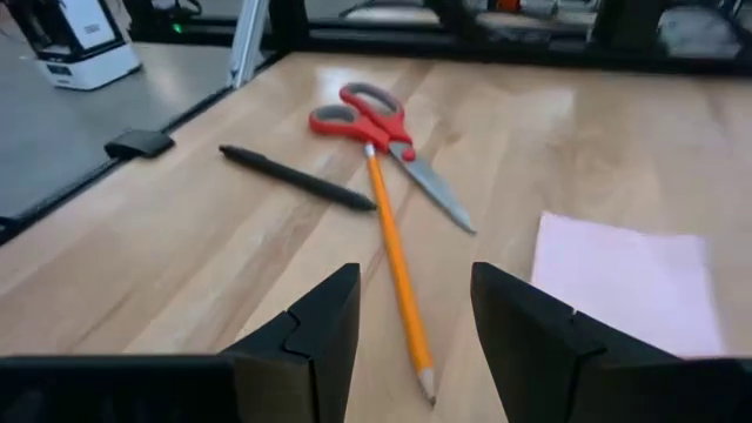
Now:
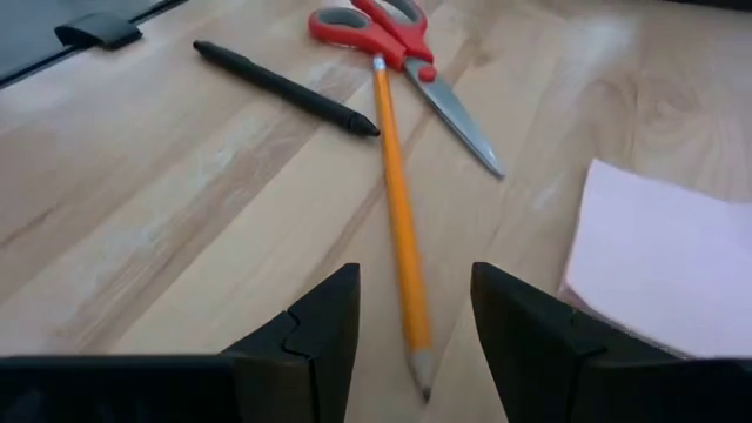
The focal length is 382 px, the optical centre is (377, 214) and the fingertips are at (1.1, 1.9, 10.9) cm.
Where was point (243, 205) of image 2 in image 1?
[278, 275]
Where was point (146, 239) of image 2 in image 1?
[206, 310]
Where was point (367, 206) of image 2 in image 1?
[373, 266]
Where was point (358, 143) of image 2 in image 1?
[361, 217]
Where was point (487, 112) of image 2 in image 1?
[458, 181]
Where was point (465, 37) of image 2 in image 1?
[436, 120]
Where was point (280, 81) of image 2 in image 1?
[292, 172]
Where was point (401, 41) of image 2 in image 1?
[385, 129]
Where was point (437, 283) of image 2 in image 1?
[433, 320]
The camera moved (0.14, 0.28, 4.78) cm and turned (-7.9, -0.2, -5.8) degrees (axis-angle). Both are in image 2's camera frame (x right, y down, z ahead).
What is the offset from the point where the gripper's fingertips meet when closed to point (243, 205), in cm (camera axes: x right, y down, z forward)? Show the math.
In image 1: (278, 275)
Lens distortion: small
Corrected for the turn = (278, 275) rotated by (7.9, 0.2, 5.8) degrees = (278, 212)
Disparity in x = 278 − 243 = 35 px
Pixels from centre = 278 − 377 = -99 px
Depth = (focal length × move right − pixels from centre × move ahead) / disparity = (382 × 0.14 − (-99) × 4.78) / 35 = (53.48 − (-473.22)) / 35 = 526.7 / 35 = 15.0 cm
Right of the camera = (x − centre x) × depth / focal length = (243 − 377) × 15.0 / 382 = -5.3 cm
Down from the camera = (y − centre y) × depth / focal length = (205 − 214) × 15.0 / 382 = -0.4 cm
Offset = (right, down, depth) − fingertips = (-5.3, -0.4, 15.0) − (1.1, 1.9, 10.9) = (-6.4, -2.3, 4.1) cm
Between the fingers? no
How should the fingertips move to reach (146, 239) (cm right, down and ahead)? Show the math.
In image 1: (206, 310)
Lens distortion: small
Corrected for the turn = (206, 310) rotated by (7.9, 0.2, 5.8) degrees = (205, 238)
Disparity in x = 205 − 146 = 59 px
Pixels from centre = 205 − 377 = -172 px
Depth = (focal length × move right − pixels from centre × move ahead) / disparity = (382 × 0.14 − (-172) × 4.78) / 59 = (53.48 − (-822.16)) / 59 = 875.64 / 59 = 14.8 cm
Right of the camera ≈ -9.1 cm
Down from the camera ≈ 1.0 cm
Offset = (right, down, depth) − fingertips = (-9.1, 1.0, 14.8) − (1.1, 1.9, 10.9) = (-10.2, -0.9, 3.9) cm
Between the fingers? no
